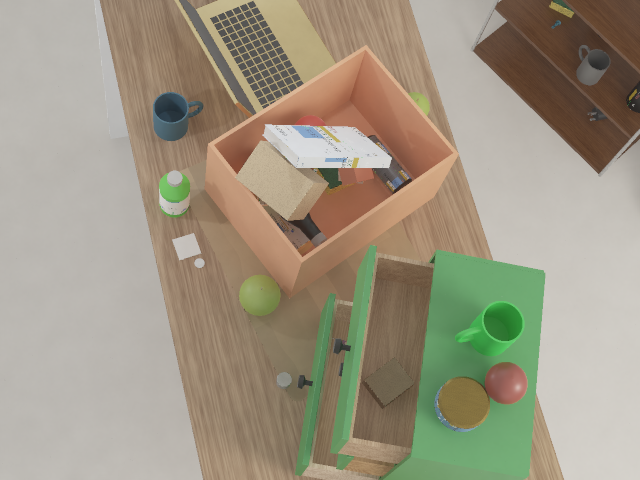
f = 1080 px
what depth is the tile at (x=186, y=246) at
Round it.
224 centimetres
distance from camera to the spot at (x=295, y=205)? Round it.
203 centimetres
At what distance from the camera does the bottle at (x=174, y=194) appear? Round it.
216 centimetres
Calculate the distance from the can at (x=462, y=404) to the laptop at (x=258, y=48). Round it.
105 centimetres
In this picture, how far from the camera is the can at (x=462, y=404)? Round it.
171 centimetres
